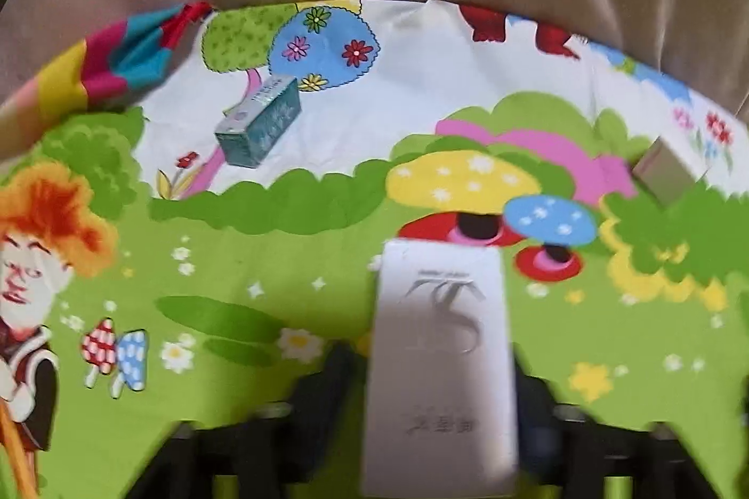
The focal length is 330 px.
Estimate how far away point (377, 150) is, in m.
0.20
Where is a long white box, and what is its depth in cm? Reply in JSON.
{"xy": [442, 309], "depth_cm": 9.9}
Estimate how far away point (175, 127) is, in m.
0.19
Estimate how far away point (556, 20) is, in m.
0.20
